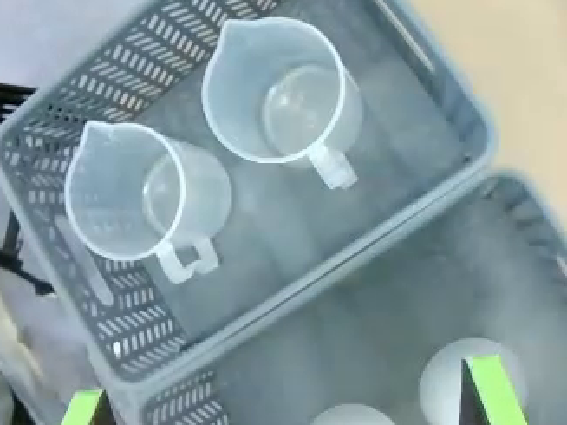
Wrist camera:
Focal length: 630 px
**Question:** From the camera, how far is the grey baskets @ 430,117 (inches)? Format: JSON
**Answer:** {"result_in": 18.9}

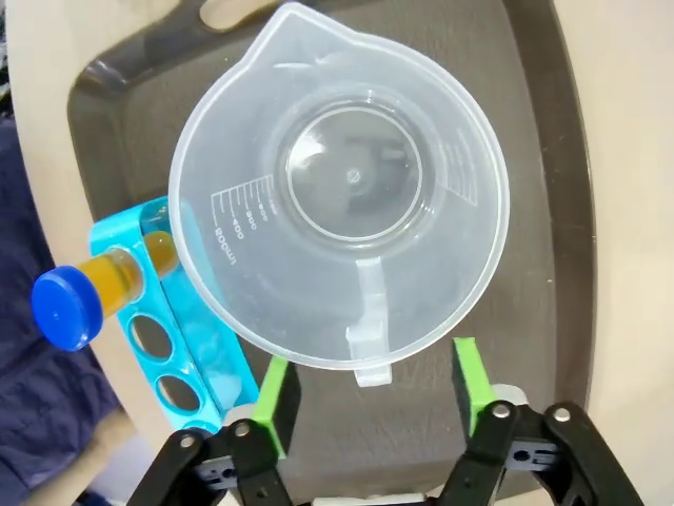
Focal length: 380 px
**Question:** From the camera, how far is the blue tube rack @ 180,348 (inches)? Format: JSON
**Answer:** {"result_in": 7.3}

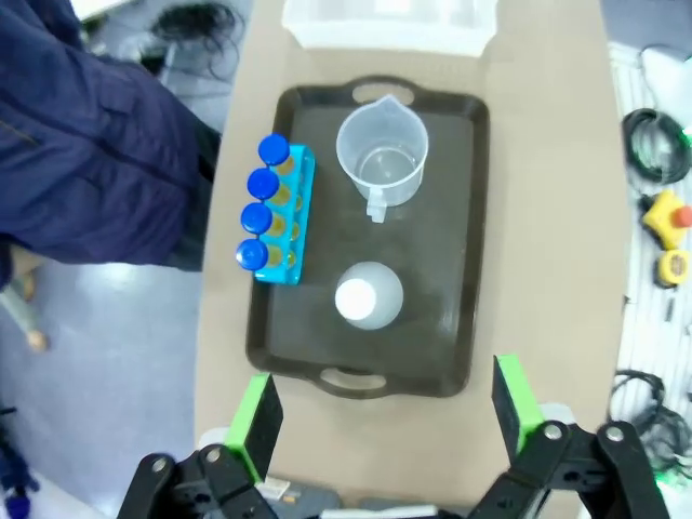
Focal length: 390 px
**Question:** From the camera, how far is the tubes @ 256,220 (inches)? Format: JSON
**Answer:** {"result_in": 16.2}

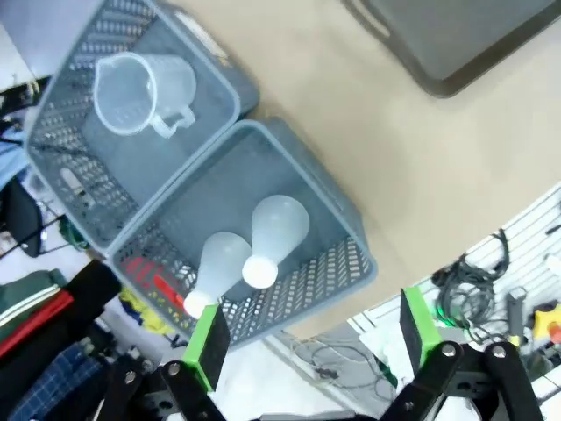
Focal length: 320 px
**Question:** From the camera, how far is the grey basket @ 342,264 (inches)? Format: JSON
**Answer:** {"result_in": 16.0}

